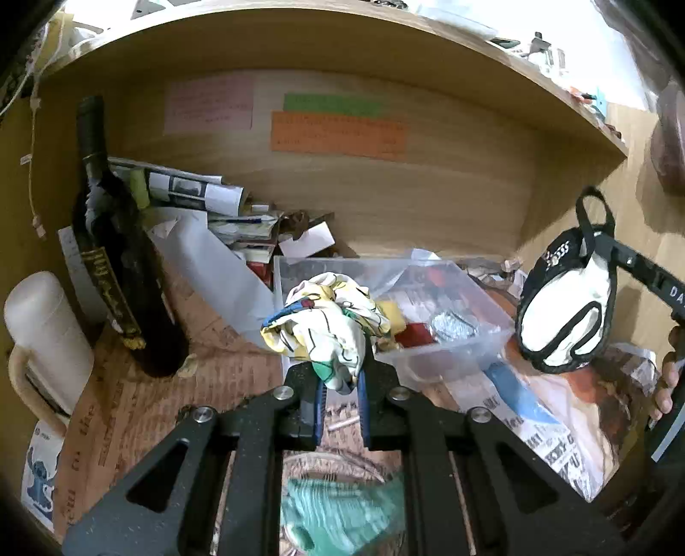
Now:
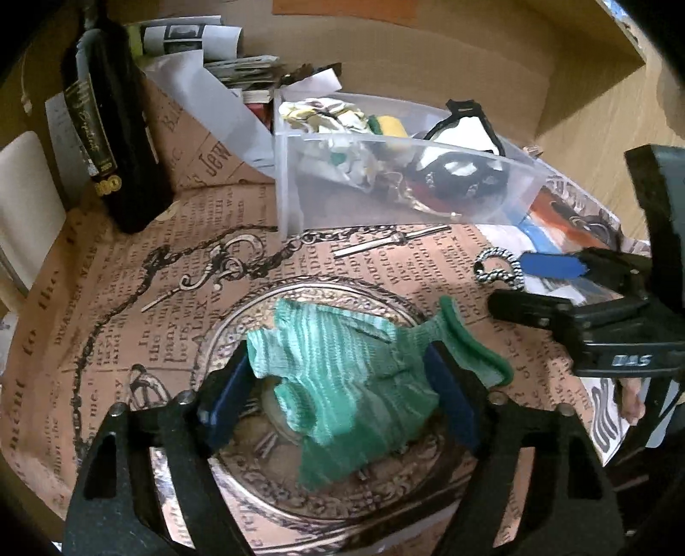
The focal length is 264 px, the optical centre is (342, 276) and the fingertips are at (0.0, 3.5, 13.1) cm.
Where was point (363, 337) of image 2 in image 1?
[340, 502]
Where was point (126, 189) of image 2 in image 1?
[149, 346]
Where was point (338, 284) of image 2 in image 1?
[331, 454]
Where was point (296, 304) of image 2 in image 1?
[299, 482]
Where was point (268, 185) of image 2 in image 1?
[273, 355]
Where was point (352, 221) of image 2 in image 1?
[342, 400]
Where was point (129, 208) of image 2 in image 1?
[152, 360]
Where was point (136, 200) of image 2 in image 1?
[158, 355]
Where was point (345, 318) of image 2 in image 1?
[331, 489]
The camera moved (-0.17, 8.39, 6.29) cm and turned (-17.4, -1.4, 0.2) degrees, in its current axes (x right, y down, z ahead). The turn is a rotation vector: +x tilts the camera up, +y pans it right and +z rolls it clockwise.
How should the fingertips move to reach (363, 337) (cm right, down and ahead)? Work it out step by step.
Same point in image 1: (340, 502)
Lens distortion: too large to triangulate
Estimated depth: about 10.5 cm
Right of the camera = (x - centre x) * depth / focal length = (363 - 342) * 10.5 / 264 = 0.8 cm
Down from the camera = (y - centre y) * depth / focal length = (337 - 276) * 10.5 / 264 = 2.4 cm
Offset = (right, down, depth) - fingertips = (0.8, 2.4, 10.5) - (0.0, 3.5, 13.1) = (0.8, -1.1, -2.6) cm
Between the fingers? maybe
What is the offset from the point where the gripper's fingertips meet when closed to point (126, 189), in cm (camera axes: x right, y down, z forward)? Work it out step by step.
Same point in image 1: (149, 346)
Lens distortion: too large to triangulate
Estimated depth: about 16.4 cm
Right of the camera: about -19.1 cm
Down from the camera: about -7.7 cm
Offset = (right, down, depth) - fingertips = (-19.1, -7.7, 16.4) - (0.0, 3.5, 13.1) = (-19.1, -11.2, 3.3) cm
Between the fingers? no
